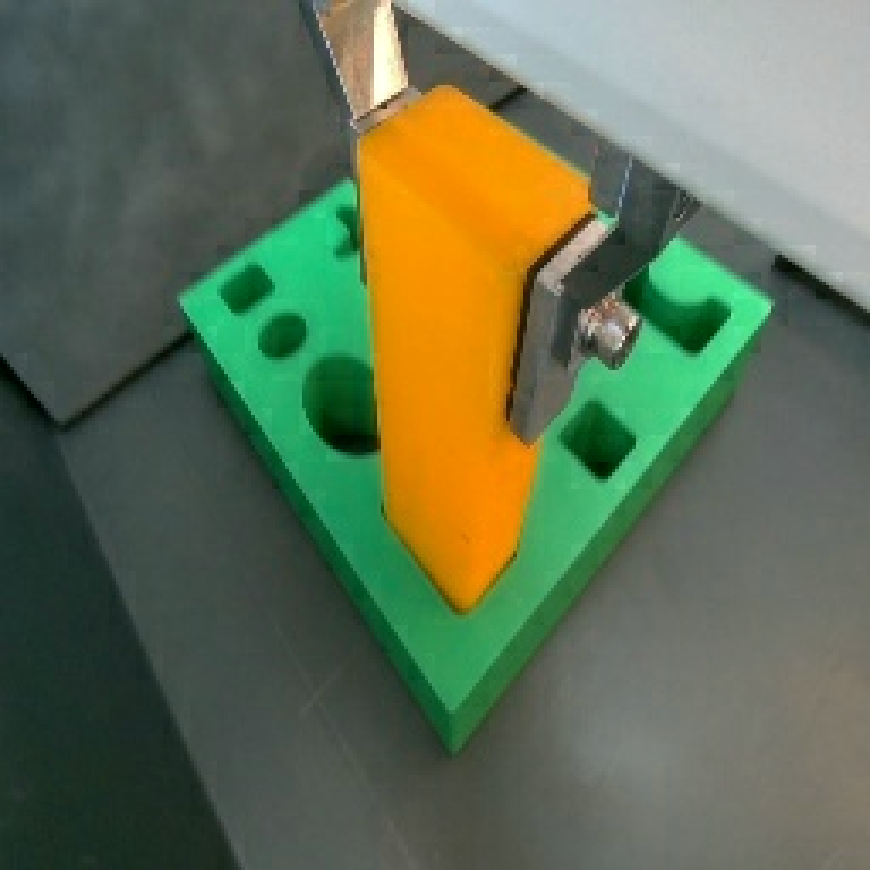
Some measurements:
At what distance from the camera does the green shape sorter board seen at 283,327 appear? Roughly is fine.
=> 30 cm
